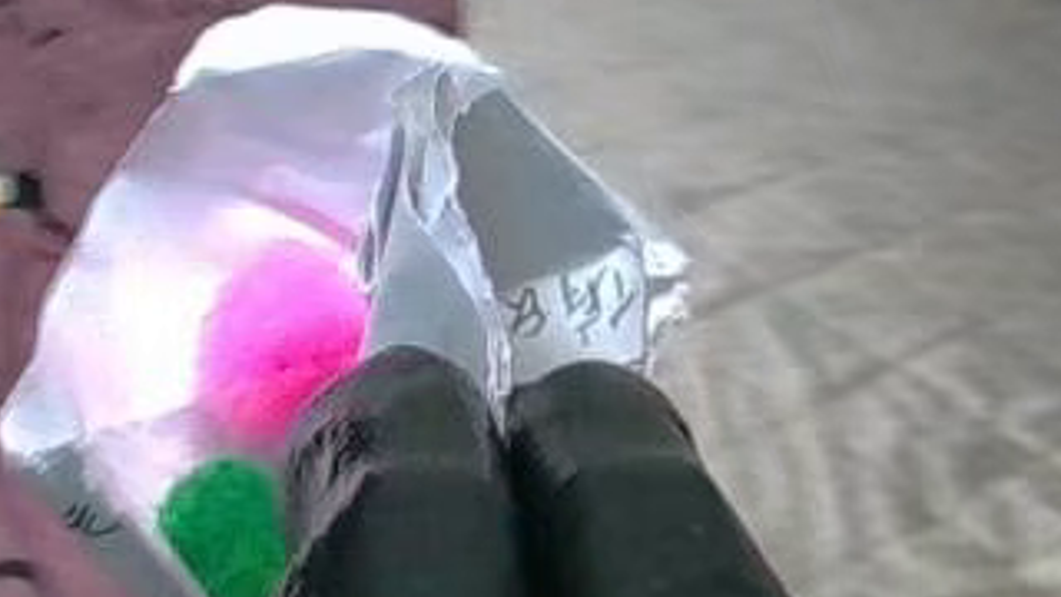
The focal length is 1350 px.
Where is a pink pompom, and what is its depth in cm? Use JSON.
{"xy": [293, 316], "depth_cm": 12.9}
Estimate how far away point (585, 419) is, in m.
0.09
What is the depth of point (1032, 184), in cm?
96.4
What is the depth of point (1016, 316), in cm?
82.1
